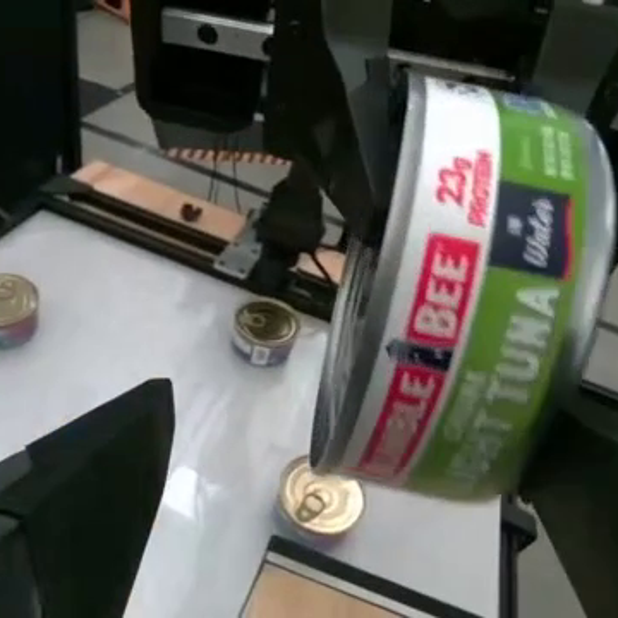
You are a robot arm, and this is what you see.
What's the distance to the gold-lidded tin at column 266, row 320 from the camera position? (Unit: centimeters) 71.5 centimeters
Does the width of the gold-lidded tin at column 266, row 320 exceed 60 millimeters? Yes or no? yes
